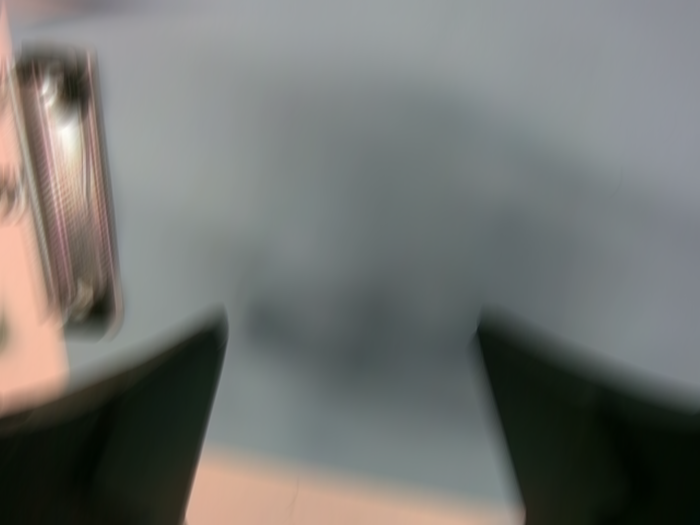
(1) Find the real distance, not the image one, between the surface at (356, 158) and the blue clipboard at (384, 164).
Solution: 0.9 cm.
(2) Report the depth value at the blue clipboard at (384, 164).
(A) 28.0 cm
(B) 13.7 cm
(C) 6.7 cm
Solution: B
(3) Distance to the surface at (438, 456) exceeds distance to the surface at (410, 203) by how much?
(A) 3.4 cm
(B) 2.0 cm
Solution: A
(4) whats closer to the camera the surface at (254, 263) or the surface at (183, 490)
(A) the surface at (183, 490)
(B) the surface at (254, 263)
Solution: A
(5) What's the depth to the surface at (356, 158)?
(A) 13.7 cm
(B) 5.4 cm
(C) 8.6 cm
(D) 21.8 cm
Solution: A
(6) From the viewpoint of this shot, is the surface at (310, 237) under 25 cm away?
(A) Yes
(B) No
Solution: A
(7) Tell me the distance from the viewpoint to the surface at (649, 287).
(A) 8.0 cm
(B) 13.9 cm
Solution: B
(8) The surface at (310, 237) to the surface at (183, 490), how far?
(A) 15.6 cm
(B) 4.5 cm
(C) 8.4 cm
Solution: C
